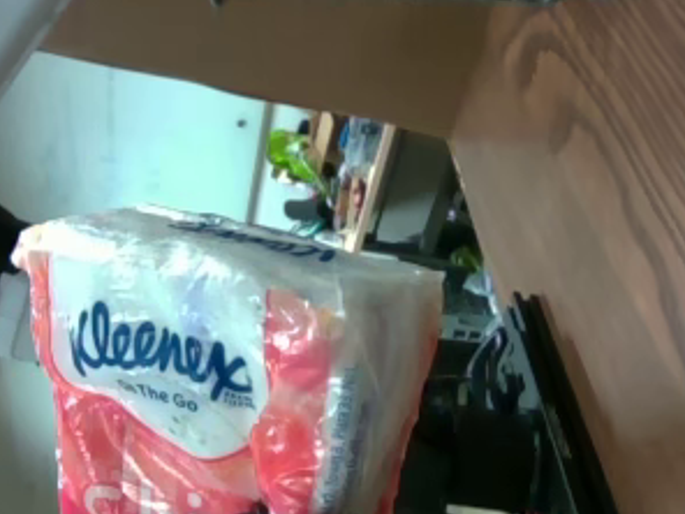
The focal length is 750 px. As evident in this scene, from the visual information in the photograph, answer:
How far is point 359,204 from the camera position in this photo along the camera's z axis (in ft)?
7.100

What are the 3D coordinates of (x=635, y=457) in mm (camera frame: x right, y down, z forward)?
(158, 108, 411)

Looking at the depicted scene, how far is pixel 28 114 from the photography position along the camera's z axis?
8.616ft

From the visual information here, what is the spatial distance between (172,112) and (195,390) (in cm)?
268.6

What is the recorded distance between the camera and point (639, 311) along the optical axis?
43.5 centimetres

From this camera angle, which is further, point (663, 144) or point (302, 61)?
point (302, 61)

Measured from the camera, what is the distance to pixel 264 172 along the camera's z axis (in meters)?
2.767

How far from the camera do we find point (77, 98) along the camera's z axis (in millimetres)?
2621

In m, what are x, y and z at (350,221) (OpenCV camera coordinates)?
(0.021, -0.105, 2.230)

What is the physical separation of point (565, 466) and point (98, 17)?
658 mm

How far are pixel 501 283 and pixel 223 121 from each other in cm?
215.7

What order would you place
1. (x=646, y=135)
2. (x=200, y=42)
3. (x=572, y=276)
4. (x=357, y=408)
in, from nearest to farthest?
(x=357, y=408) → (x=646, y=135) → (x=572, y=276) → (x=200, y=42)

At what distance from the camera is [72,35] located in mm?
817

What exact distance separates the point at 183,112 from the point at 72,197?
54.5 centimetres

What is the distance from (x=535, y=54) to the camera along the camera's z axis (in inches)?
26.88

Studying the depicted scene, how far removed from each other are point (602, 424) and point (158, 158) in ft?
8.107

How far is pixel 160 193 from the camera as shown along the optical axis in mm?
2782

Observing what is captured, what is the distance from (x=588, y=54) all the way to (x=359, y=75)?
14.50 inches

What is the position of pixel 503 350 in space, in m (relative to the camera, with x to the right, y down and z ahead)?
(0.117, 0.069, 0.557)

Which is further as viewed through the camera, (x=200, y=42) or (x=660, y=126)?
(x=200, y=42)

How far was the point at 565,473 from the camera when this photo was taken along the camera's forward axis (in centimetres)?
43.2

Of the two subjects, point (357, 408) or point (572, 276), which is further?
point (572, 276)

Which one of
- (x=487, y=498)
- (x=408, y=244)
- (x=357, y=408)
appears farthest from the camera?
(x=408, y=244)
